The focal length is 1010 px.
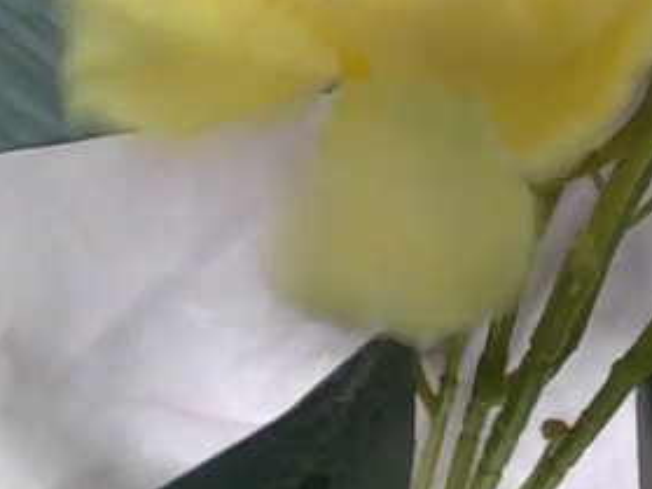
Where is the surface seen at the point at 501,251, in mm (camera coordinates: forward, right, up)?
(101, 18, -1)

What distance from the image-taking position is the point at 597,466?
166 mm

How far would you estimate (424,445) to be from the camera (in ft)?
0.504

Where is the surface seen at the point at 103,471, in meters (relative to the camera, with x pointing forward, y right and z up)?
(0.166, -0.033, -0.035)

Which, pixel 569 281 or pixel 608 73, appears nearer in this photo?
pixel 608 73

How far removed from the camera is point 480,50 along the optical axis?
97 mm

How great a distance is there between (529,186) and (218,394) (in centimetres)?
7.2

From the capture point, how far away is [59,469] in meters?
0.166

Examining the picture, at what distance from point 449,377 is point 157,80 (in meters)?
0.065

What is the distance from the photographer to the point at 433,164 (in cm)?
10.0

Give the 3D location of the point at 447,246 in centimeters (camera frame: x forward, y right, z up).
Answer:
(10.0, 1.2, 0.0)

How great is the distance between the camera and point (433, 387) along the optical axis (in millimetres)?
148

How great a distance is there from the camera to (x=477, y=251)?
0.100 m

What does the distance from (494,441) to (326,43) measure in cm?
7.4

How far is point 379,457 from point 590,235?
0.138 ft

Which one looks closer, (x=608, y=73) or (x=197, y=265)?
(x=608, y=73)

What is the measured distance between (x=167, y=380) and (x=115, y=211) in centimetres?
2.9

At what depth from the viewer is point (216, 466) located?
0.100m

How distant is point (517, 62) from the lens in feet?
0.317

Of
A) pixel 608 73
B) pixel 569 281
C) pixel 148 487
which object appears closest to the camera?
pixel 608 73

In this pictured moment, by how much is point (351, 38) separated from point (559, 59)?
2.0 cm

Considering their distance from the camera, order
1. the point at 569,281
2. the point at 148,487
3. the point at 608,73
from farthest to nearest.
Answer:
1. the point at 148,487
2. the point at 569,281
3. the point at 608,73

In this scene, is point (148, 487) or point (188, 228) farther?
point (148, 487)
